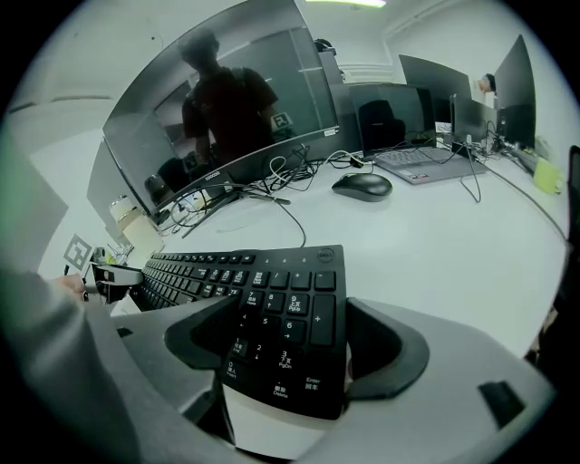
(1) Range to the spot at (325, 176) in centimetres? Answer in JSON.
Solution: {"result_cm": 34.5}
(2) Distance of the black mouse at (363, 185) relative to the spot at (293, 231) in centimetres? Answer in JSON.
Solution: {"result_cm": 13.7}
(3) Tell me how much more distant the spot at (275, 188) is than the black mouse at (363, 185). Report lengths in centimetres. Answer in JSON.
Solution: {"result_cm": 17.8}
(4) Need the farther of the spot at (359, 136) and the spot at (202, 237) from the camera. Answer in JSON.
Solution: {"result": "spot at (359, 136)"}
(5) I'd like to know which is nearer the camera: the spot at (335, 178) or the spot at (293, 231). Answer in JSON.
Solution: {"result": "spot at (293, 231)"}
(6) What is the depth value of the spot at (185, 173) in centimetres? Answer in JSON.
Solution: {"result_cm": 29.2}
